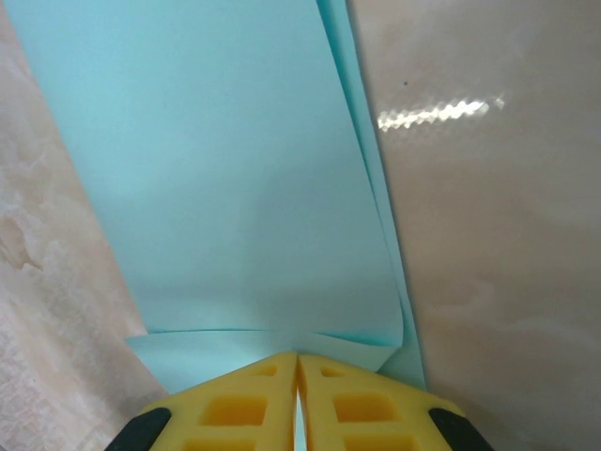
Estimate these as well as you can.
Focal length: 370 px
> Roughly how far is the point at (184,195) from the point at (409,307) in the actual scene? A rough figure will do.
6 centimetres.
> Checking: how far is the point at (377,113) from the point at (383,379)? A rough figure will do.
5 centimetres.
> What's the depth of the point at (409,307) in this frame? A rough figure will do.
7 centimetres.
